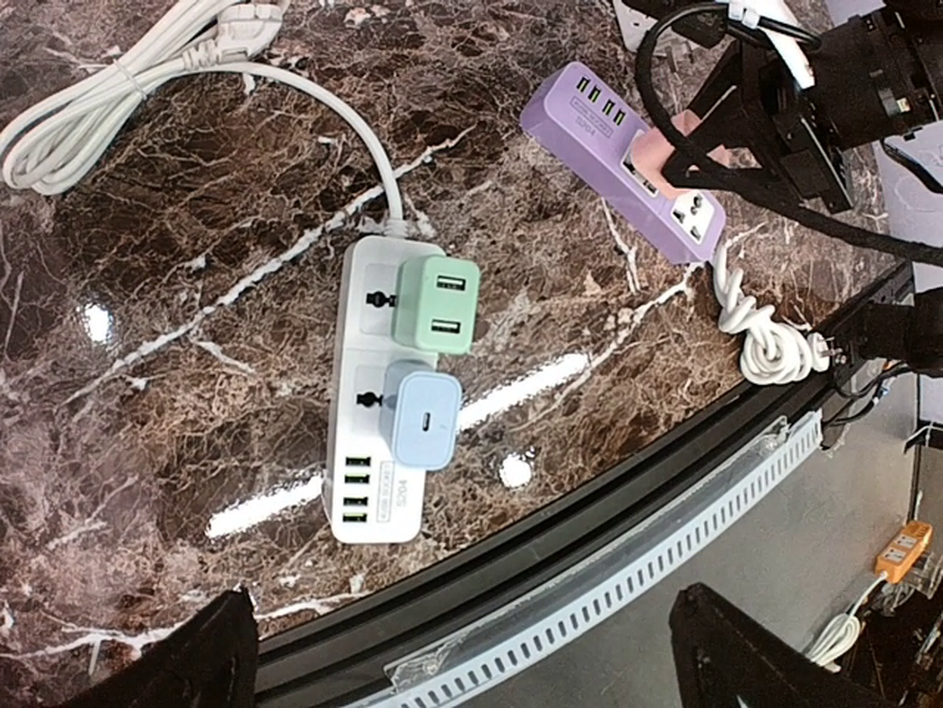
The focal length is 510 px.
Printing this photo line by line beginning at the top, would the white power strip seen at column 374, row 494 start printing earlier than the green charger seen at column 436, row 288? no
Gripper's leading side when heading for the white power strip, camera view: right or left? left
